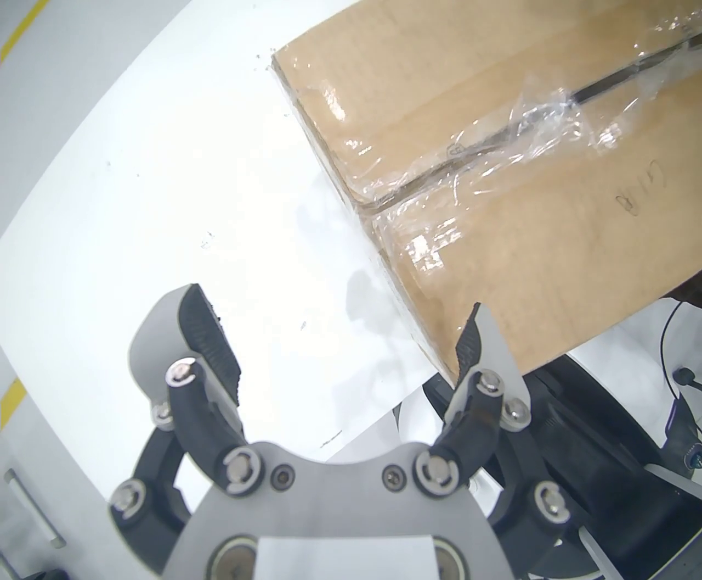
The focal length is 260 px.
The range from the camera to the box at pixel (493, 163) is 0.143 m.
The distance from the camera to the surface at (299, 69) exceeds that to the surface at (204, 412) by 0.085 m.
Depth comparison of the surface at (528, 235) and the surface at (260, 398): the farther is the surface at (260, 398).
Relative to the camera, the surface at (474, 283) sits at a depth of 0.148 m.
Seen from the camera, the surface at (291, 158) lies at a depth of 0.326 m.
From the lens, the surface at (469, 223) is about 0.147 m away.
